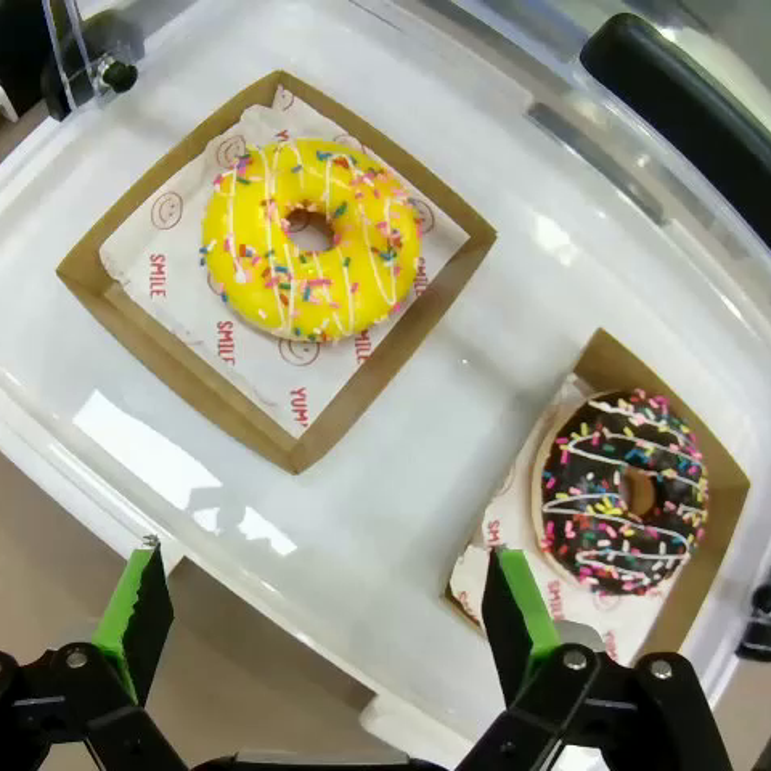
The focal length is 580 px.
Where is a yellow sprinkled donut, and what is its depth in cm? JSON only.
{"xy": [302, 296], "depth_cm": 22.7}
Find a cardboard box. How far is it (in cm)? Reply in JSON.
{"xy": [148, 341], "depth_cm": 24.2}
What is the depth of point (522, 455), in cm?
25.1
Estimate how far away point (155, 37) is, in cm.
25.2
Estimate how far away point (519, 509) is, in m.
0.254
